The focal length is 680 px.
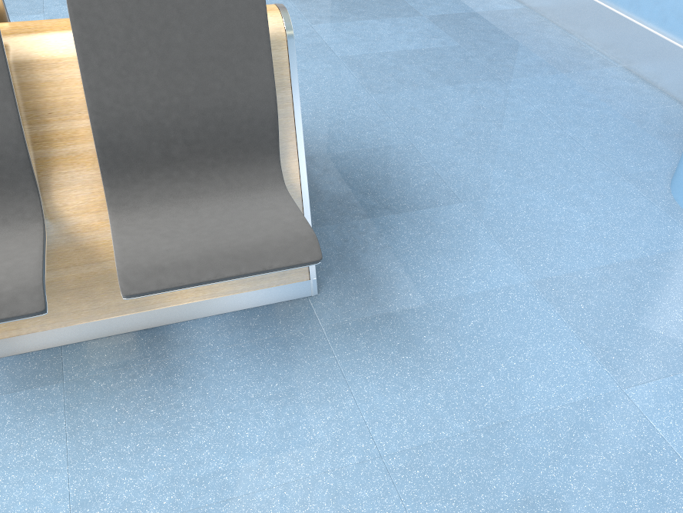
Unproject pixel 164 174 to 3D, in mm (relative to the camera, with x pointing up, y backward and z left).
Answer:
(224, -1882, 486)

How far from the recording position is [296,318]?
82.3 inches

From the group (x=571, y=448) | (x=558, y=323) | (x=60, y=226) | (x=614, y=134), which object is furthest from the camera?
(x=614, y=134)

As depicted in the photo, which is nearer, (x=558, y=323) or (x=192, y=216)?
(x=192, y=216)

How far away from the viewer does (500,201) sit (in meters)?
2.65

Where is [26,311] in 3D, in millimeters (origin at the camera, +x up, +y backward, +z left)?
(-123, -1517, 699)

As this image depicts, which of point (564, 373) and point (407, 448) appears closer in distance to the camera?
point (407, 448)

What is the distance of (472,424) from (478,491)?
0.65 ft

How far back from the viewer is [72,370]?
6.20 ft

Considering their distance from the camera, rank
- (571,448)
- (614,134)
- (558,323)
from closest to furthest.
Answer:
(571,448) → (558,323) → (614,134)

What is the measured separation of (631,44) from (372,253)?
229 cm

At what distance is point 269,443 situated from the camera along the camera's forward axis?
5.66ft

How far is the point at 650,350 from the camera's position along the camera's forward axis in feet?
6.71

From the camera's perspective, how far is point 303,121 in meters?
3.11

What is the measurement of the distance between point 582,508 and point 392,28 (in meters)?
3.18

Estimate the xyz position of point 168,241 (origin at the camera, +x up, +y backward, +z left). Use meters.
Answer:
(0.04, -1.70, 0.43)

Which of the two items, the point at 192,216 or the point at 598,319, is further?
the point at 598,319

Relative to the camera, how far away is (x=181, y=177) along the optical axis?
1898 mm

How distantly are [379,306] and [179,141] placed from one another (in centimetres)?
79

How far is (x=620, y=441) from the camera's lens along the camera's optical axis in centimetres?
177

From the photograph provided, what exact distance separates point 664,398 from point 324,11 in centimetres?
321

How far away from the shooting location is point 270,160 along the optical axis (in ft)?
6.45

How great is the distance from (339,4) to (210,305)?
9.59 feet
